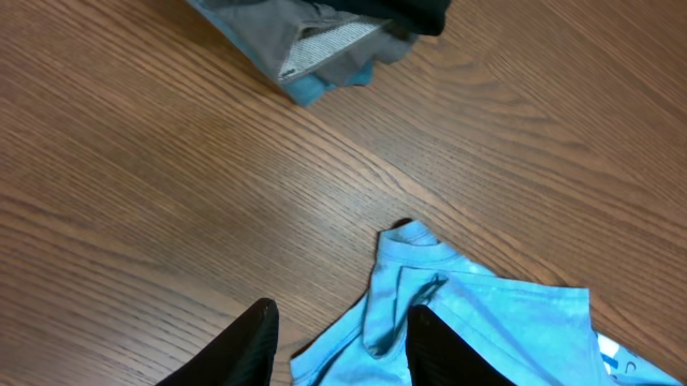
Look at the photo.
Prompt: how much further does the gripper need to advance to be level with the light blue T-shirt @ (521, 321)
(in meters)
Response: Roughly 0.168 meters.

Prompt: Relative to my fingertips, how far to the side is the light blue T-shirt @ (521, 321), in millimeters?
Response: Should be 165 millimeters right.

